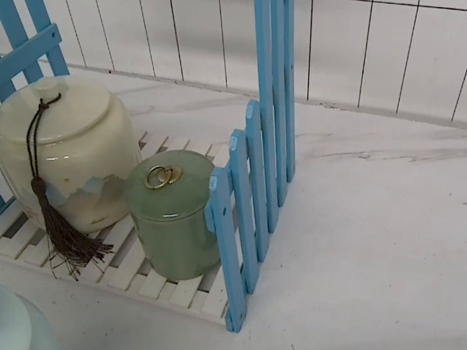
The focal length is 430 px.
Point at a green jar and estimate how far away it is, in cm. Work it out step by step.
Location: (172, 216)
Edge pixels: (167, 151), (177, 281)
Size in pixels = √((177 - 167)² + (281 - 151)²) = 130 px
True size ≈ 11.2 cm
Depth = focal length × true size / size in pixels = 430 × 11.2 / 130 = 37.0 cm
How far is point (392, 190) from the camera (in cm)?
50.5
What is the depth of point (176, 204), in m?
0.350
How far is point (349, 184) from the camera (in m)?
0.514
